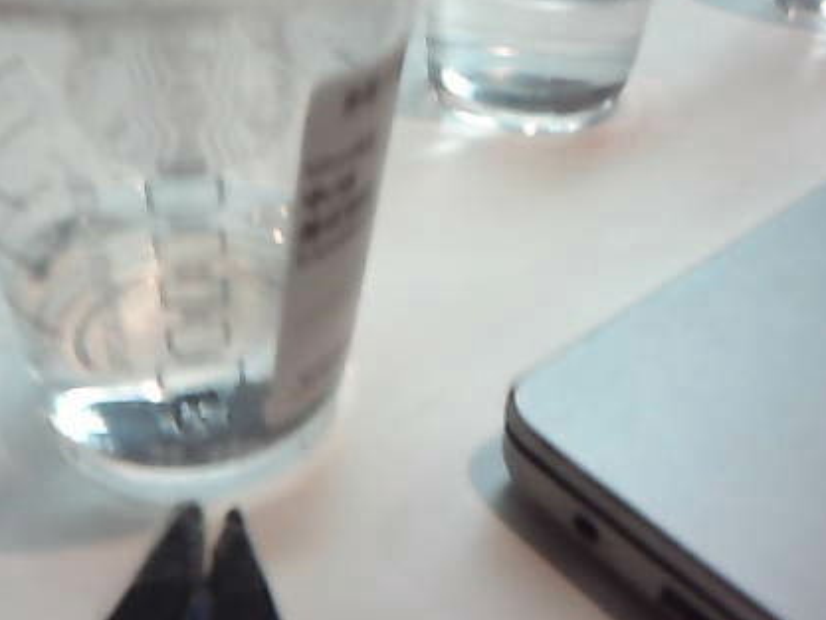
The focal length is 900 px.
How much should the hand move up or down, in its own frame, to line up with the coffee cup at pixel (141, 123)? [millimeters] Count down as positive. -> -28
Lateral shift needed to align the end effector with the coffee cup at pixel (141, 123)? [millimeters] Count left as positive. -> +12
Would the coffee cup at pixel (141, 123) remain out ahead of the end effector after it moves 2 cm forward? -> Yes.
